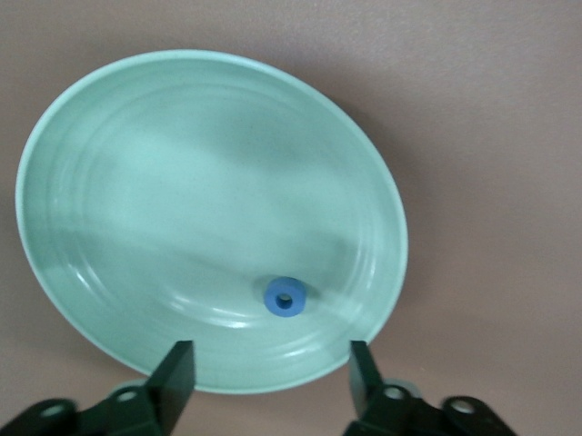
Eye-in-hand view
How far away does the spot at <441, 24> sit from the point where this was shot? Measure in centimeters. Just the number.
15.5
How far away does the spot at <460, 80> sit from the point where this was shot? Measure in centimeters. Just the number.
16.4
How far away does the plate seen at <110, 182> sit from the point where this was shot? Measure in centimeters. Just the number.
18.8
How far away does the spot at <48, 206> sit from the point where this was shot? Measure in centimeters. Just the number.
18.0
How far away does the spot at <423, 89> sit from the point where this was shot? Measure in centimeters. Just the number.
16.7
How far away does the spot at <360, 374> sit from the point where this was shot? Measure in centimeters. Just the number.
12.5
